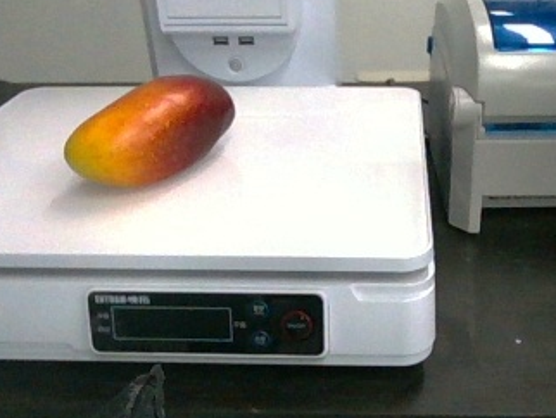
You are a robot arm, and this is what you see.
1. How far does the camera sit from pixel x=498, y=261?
Pixel x=498, y=261 sits about 514 millimeters away.
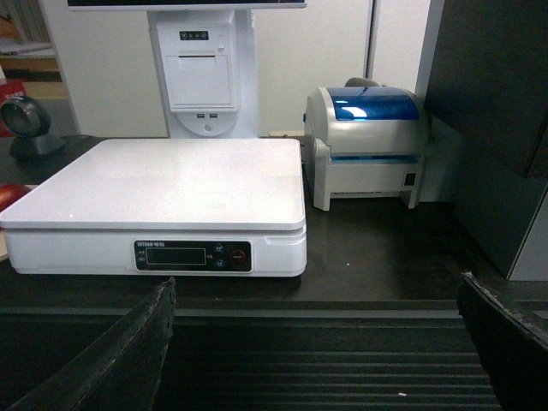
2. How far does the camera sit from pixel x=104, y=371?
Pixel x=104, y=371 sits about 67 millimeters away.
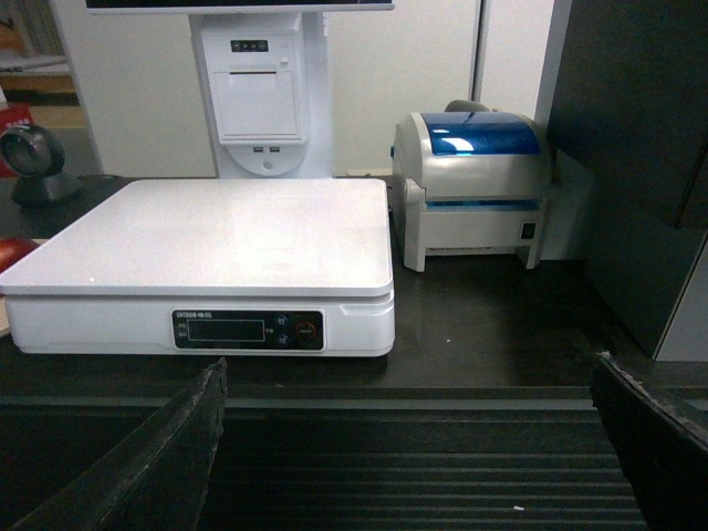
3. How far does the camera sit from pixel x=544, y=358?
Pixel x=544, y=358 sits about 427 millimeters away.
